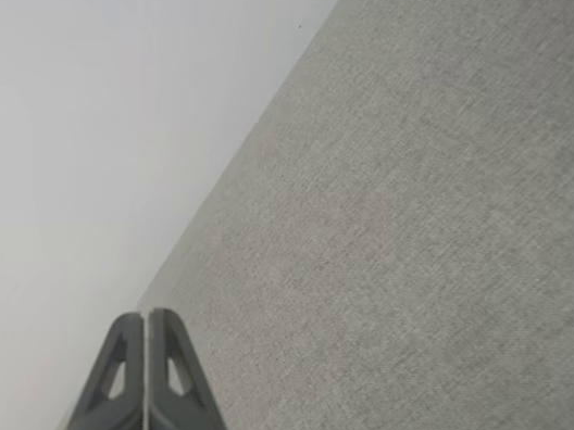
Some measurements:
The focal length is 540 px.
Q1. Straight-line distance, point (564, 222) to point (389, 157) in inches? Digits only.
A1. 3.5

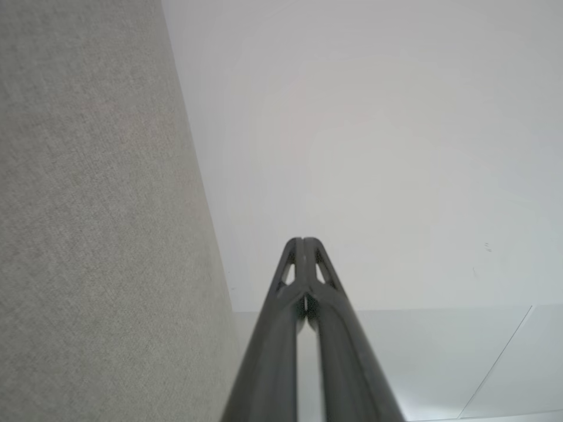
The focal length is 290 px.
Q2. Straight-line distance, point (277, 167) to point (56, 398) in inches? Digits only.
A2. 20.4

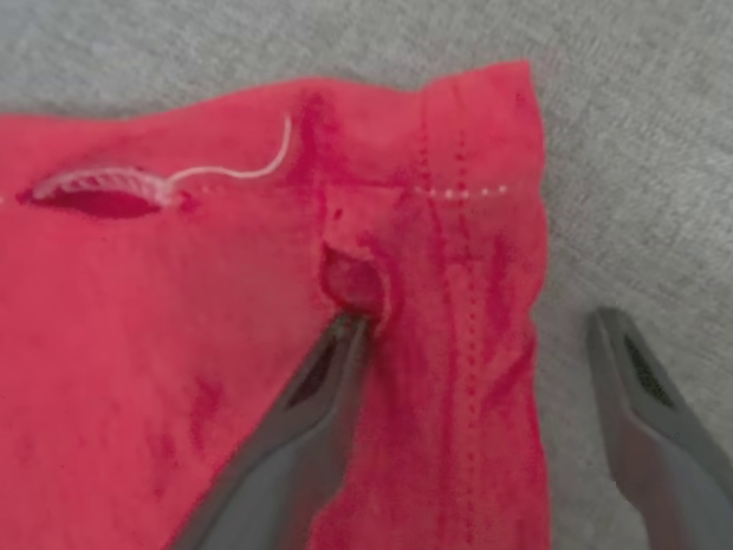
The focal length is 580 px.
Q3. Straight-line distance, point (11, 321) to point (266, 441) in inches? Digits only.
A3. 2.3

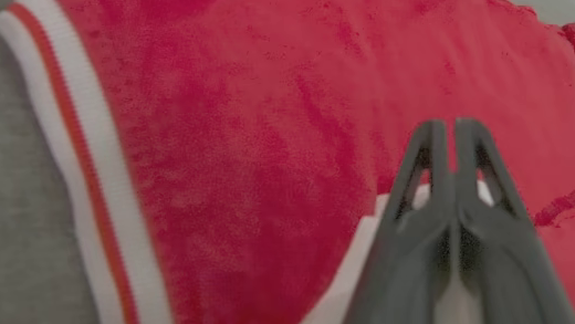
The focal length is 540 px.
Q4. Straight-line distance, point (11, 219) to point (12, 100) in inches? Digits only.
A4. 1.2

